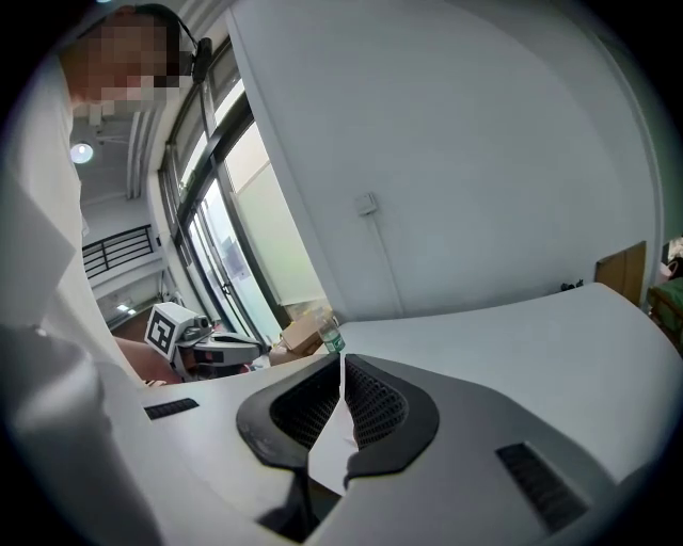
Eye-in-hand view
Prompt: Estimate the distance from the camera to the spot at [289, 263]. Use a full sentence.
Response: Relative to the camera, the spot at [289, 263] sits at a depth of 126.6 centimetres.

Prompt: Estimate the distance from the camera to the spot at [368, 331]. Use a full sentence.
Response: Relative to the camera, the spot at [368, 331] sits at a depth of 64.7 centimetres.

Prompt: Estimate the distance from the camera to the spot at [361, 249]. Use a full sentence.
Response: Relative to the camera, the spot at [361, 249] sits at a depth of 69.6 centimetres.

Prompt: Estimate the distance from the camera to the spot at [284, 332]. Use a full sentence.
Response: Relative to the camera, the spot at [284, 332] sits at a depth of 76.7 centimetres.

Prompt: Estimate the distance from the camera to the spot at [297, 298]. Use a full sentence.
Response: Relative to the camera, the spot at [297, 298] sits at a depth of 137.4 centimetres.

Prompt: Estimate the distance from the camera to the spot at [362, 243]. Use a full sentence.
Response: Relative to the camera, the spot at [362, 243] sits at a depth of 68.5 centimetres.

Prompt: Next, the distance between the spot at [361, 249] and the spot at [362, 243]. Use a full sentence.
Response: The real-world distance between the spot at [361, 249] and the spot at [362, 243] is approximately 2.4 centimetres.

